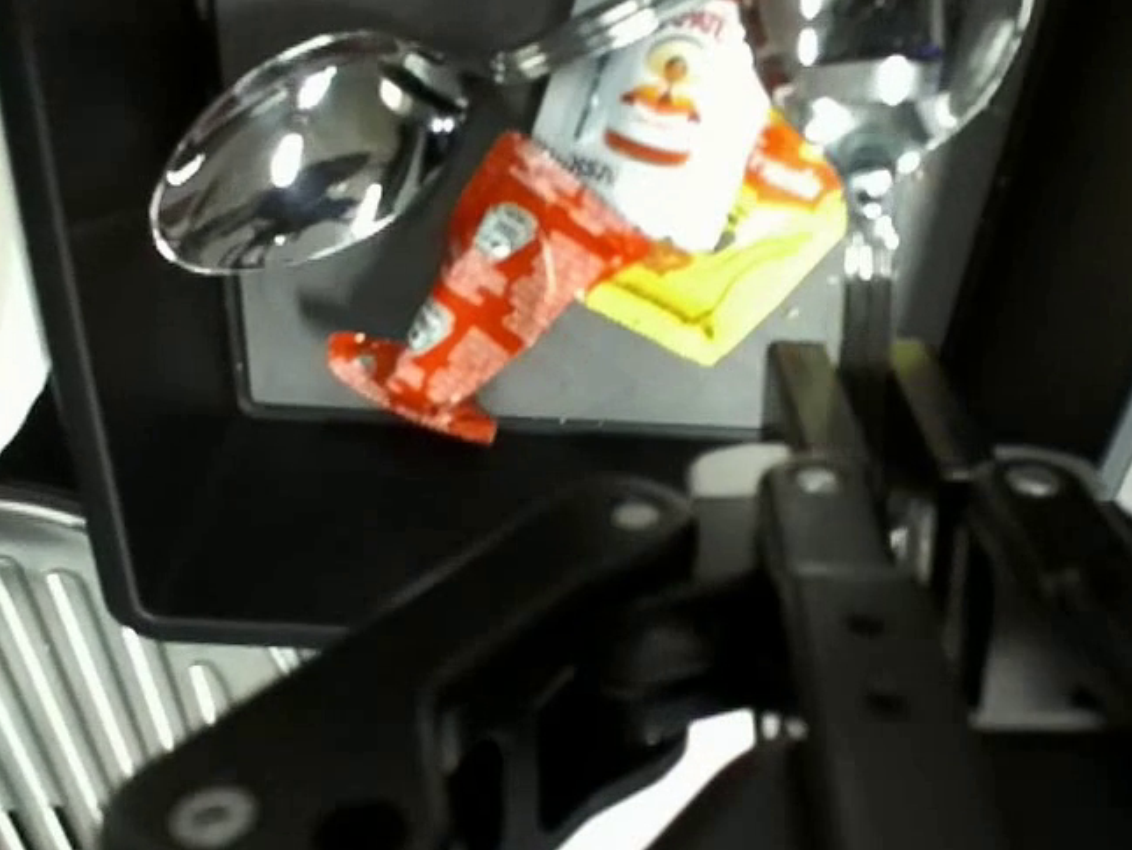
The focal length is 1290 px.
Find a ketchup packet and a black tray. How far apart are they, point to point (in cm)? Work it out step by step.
Ketchup packet: at (543, 241), depth ≈ 21.7 cm
Black tray: at (271, 518), depth ≈ 23.9 cm
Gap in the image plane ≈ 7.2 cm
Depth gap = 23.9 − 21.7 = 2.2 cm
Total distance = √(gap in the image plane² + depth gap²) = √(7.2² + 2.2²) = 7.5 cm
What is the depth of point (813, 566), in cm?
10.6
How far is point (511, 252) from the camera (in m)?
0.22
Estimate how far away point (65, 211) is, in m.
0.18
